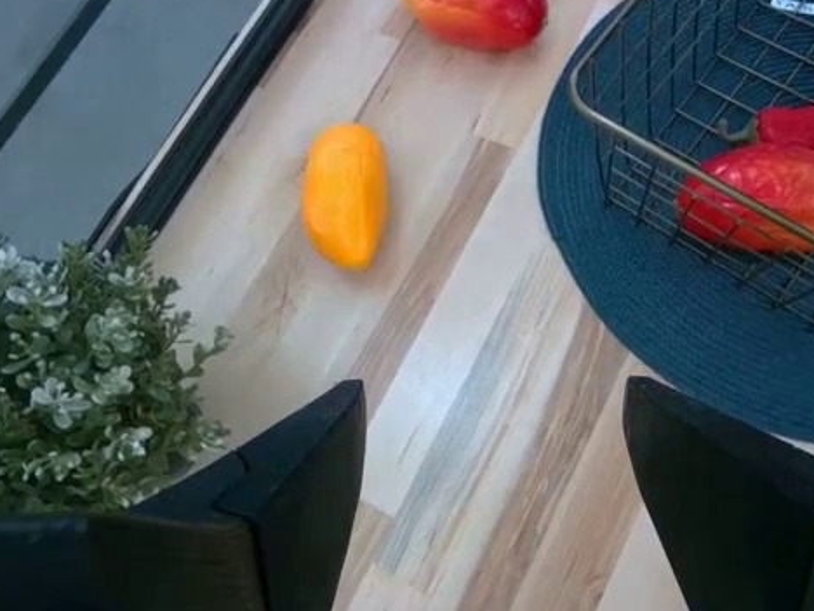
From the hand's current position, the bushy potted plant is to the left.
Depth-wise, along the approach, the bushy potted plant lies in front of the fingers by 3.9 inches.
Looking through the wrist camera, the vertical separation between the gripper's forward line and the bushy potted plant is 2.4 inches down.
